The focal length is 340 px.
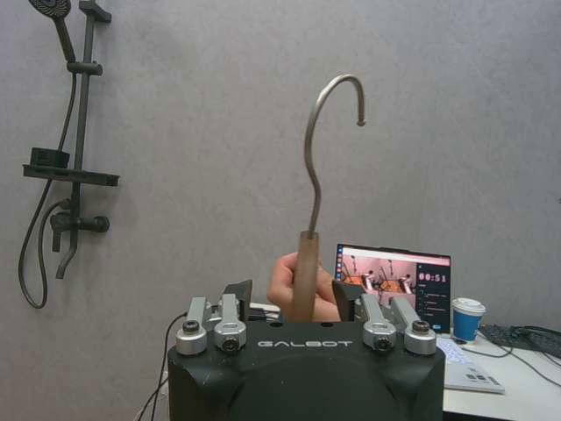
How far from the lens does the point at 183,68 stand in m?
1.20

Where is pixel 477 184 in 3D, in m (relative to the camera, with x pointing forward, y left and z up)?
(1.159, -0.676, 0.096)

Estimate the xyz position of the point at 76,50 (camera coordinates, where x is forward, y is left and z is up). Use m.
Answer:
(1.214, 0.712, 0.578)

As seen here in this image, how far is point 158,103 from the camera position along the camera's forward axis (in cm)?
120.8

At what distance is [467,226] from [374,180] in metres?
0.35

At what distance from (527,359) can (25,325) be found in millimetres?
1673

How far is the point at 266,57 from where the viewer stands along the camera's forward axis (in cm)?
117.6

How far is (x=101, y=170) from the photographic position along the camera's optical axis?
1234mm

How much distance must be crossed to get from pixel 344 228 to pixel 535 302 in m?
0.69

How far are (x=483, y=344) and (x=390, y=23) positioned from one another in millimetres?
1060

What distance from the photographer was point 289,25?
116.5 cm

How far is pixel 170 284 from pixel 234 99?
2.279 feet

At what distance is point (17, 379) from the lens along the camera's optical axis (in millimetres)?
1295

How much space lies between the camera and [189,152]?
1211 mm

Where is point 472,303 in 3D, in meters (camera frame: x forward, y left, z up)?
(1.033, -0.587, -0.274)

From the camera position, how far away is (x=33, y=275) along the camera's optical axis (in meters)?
1.27

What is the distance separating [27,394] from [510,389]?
1.59 m

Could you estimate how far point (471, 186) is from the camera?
45.67 inches
